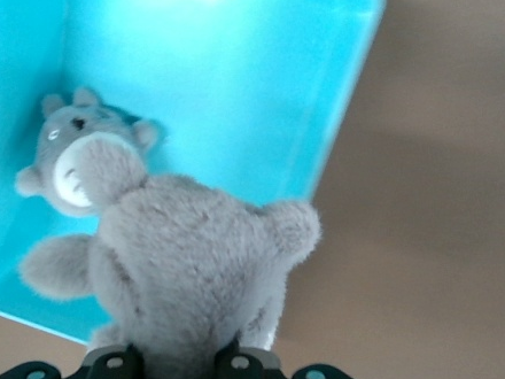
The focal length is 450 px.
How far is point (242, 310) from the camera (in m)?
0.12
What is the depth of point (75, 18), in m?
0.38
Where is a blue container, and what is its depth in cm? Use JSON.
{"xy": [233, 45], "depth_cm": 35.7}
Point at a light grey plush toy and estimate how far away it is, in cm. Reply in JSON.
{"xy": [187, 264], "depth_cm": 11.7}
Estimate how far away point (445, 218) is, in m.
0.38
